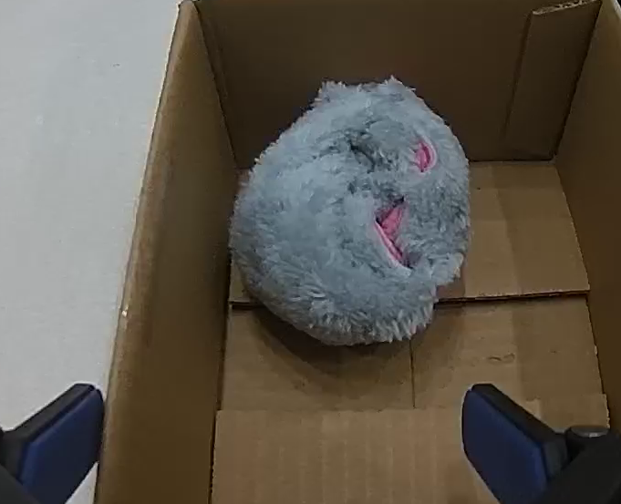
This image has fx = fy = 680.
The camera's distance to the fluffy grey-blue plush at 351,231 comes out to 20.6 cm.
Between pixel 85,314 and the open cardboard box at 611,191, the nearer to the camera turns out to be the open cardboard box at 611,191.
The z-distance from the camera to pixel 432,465 is 22.4 cm.
